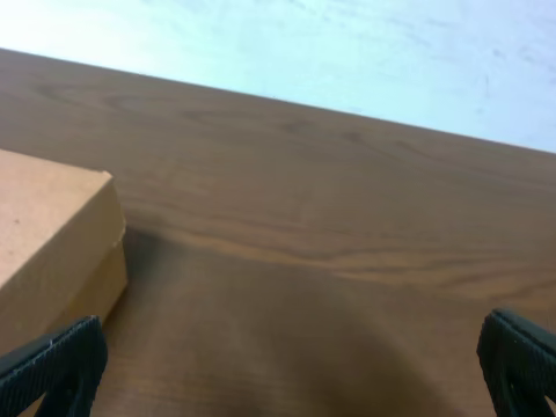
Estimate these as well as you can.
- How much distance separates the camera from the point at (x=151, y=147), in m? Roughly is fine. Return JSON.
- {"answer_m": 0.43}
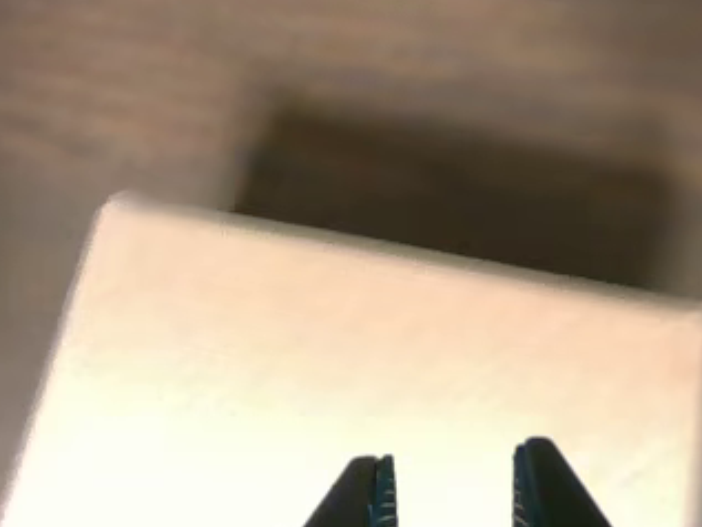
- How much distance separates the camera from the point at (x=80, y=235), in m? Roughly is fine. Return JSON.
- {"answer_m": 0.35}
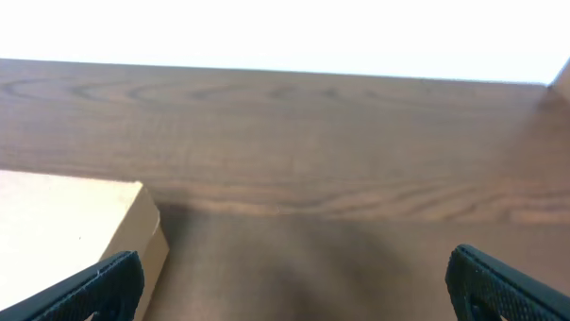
- How much distance separates the camera from the point at (x=376, y=152), in m? Roughly is fine. Return JSON.
- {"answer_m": 0.43}
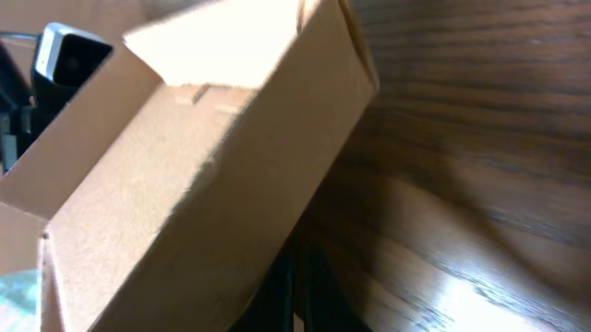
- How much distance separates the camera from the point at (x=408, y=241), in m? Roughly is fine. Return JSON.
- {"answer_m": 0.12}
